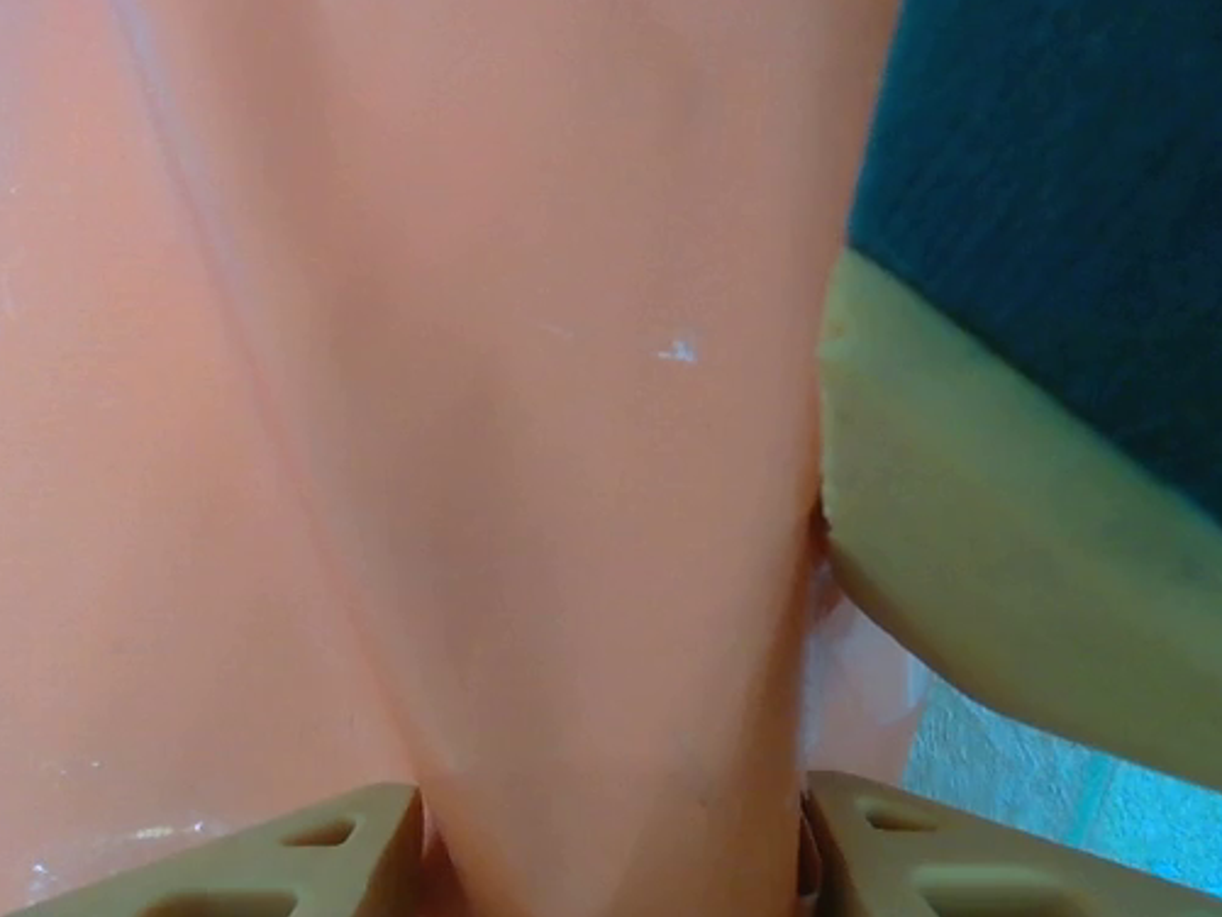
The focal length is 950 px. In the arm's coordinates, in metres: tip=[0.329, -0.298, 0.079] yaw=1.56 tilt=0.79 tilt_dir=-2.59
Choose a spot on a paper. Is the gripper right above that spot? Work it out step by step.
Paper: at (584, 506)
Where the gripper would land: (603, 818)
Error right in the image ≈ 0.010 m
Error up in the image ≈ 0.027 m
Image right, in the arm's axes = (cos(yaw), sin(yaw)) = (cos(1.56), sin(1.56)) = (0.011, 1.000)
Image up, in the arm's axes = (-sin(yaw), cos(yaw)) = (-1.000, 0.011)
Move = error right × image right + error up × image up = 0.010 × (0.011, 1.000) + 0.027 × (-1.000, 0.011) = (-0.027, 0.010) m
New position = tip + move = (0.329, -0.298) + (-0.027, 0.010) = (0.302, -0.288) m
Distance to move = √((-0.027)² + 0.010²) = 0.029 m
Lined up (within 0.02 m)? 0.029 ≥ 0.02, so no
